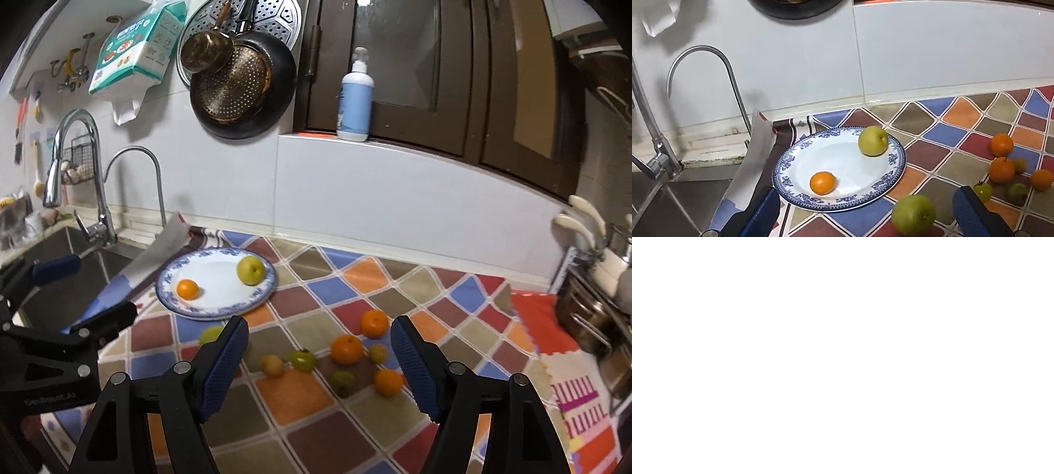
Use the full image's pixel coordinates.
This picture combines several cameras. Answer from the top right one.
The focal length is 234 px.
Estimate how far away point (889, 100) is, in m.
0.494
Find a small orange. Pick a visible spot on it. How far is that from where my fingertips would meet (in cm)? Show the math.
Where the fingertips would meet: pixel (865, 185), depth ~ 13.1 cm
Small orange: pixel (822, 182), depth ~ 31.5 cm
Forward = object depth - fingertip depth = 31.5 - 13.1 = 18.4 cm
Right of the fingertips ~ -6.0 cm
Down from the fingertips ~ 4.7 cm
Total distance = sqrt(forward**2 + right**2 + down**2) = sqrt(18.4**2 + (-6.0)**2 + 4.7**2) = 19.9 cm
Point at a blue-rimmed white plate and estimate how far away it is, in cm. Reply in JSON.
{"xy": [793, 167], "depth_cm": 38.7}
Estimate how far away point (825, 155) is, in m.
0.415
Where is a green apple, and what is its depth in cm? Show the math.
Pixel: (873, 141)
Edges: (872, 156), (874, 125)
Size in the image = sqrt((874 - 872)**2 + (156 - 125)**2) = 31 px
True size ~ 5.2 cm
Depth = focal length * true size / size in the image = 234 * 5.2 / 31 = 39.3 cm
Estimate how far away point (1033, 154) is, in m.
0.338
